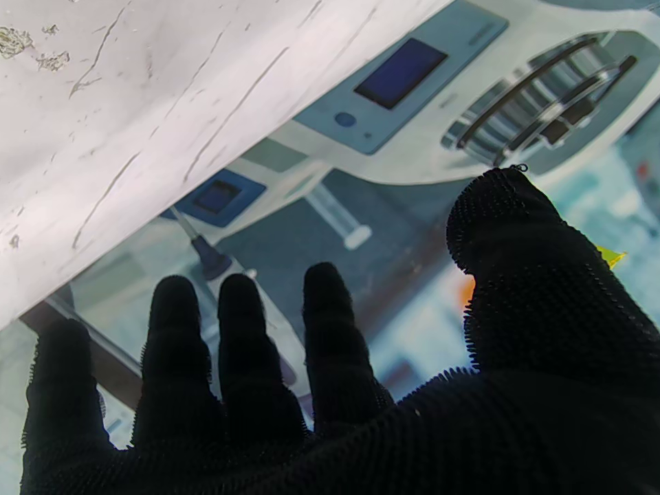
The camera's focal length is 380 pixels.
<question>Order point (x=542, y=72) and point (x=266, y=61) by distance to the camera: which is closest?</question>
<answer>Point (x=266, y=61).</answer>
<question>Order point (x=401, y=379) and point (x=45, y=192) by distance to the camera: which is closest?</question>
<answer>Point (x=45, y=192).</answer>
<question>How far is point (x=612, y=225) from me, looking through this camera in centimeters?</question>
<answer>51.6 cm.</answer>
<question>depth from camera for point (x=150, y=267)
Give it in centimeters.</question>
<answer>46.6 cm.</answer>
<question>What's the 3D distance point (x=542, y=72) to point (x=150, y=267) in centimeters?</question>
<answer>60.3 cm.</answer>
<question>What is the depth value of point (x=342, y=247) in centimeters?</question>
<answer>49.3 cm.</answer>
<question>how far point (x=266, y=61) from point (x=45, y=192)
Give it in centimeters.</question>
<answer>11.1 cm.</answer>
